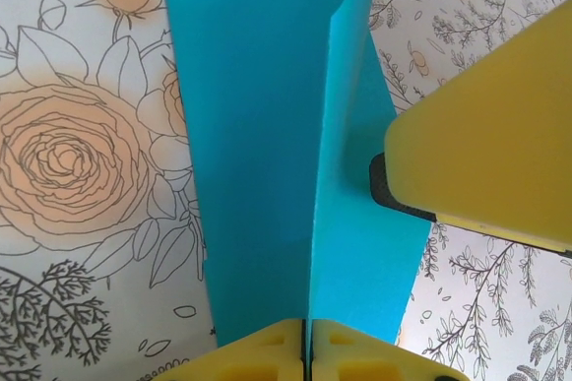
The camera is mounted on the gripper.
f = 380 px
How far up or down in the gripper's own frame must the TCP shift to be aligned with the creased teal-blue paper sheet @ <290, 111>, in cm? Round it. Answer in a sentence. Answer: In the gripper frame, the vertical correction needed to align with the creased teal-blue paper sheet @ <290, 111> is 4 centimetres up.
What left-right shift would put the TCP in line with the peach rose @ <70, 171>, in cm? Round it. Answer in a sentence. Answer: To be in line with the peach rose @ <70, 171>, the fingertips should slide 6 centimetres to the left.
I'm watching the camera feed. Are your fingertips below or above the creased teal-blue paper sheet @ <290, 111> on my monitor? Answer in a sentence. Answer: The fingertips appear below the creased teal-blue paper sheet @ <290, 111> in the picture.
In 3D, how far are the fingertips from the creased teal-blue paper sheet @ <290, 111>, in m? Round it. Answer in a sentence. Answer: The creased teal-blue paper sheet @ <290, 111> sits 0.07 metres from the gripper's fingertips.
